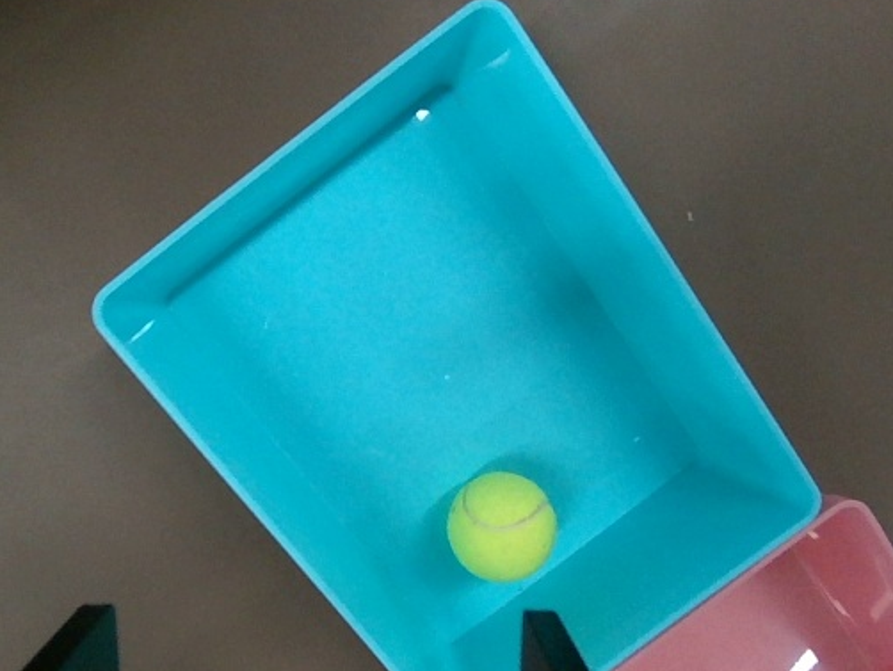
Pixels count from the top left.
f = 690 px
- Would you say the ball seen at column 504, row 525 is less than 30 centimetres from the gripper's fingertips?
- Yes.
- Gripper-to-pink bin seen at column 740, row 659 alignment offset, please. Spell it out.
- Right: twenty-eight centimetres / down: eighteen centimetres.
